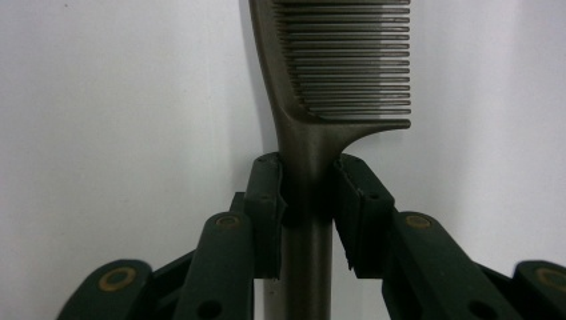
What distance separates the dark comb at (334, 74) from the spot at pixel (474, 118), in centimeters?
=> 6.8 cm
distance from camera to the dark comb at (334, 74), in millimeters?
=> Depth: 81 mm.
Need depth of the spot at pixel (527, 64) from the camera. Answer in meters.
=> I'd estimate 0.110 m.
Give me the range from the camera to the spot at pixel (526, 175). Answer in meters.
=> Depth: 0.121 m.
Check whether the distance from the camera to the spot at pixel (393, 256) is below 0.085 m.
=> Yes
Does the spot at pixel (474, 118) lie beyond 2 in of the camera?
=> Yes
